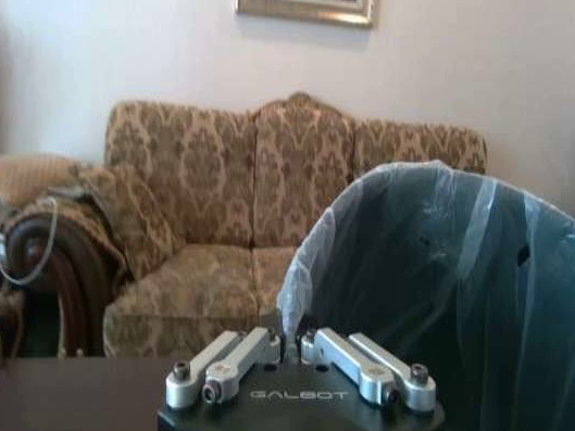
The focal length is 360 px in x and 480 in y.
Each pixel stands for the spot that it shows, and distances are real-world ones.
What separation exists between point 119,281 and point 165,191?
1.732 ft

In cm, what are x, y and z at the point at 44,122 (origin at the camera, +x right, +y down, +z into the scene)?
(-137.0, -39.5, 190.5)

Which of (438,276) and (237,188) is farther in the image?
(237,188)

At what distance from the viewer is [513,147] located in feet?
7.74

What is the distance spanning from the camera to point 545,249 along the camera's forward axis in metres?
0.24

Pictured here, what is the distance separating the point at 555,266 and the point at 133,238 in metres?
1.33

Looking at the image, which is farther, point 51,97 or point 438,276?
point 51,97

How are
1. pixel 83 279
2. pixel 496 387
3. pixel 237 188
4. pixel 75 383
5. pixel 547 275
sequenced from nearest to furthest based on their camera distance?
pixel 547 275, pixel 496 387, pixel 75 383, pixel 83 279, pixel 237 188

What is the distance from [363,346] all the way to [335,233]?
7.4 cm

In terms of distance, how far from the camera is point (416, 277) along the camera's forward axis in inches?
10.61

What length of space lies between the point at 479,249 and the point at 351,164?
5.561 ft

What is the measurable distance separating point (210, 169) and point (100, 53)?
0.84 metres

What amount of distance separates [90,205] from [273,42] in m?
1.24

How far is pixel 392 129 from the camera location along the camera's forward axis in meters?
1.94

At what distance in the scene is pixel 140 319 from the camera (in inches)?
46.54

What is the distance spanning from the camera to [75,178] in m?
1.31

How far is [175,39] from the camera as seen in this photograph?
195.5 centimetres

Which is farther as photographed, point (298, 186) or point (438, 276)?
point (298, 186)

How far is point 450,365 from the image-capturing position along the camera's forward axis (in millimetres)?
278

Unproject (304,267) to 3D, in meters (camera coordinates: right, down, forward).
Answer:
(0.010, 0.022, 0.200)

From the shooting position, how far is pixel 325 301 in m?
0.23

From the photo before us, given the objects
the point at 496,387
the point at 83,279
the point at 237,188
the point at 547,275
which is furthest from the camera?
the point at 237,188

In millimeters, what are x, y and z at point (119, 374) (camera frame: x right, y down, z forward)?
(-375, 265, 773)
